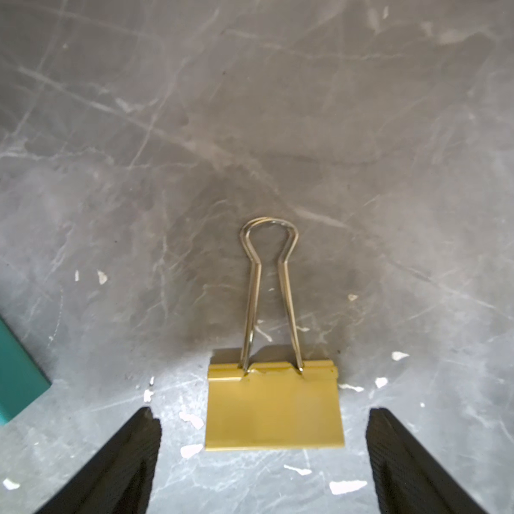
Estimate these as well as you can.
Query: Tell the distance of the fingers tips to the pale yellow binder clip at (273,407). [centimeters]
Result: roughly 1.8 centimeters
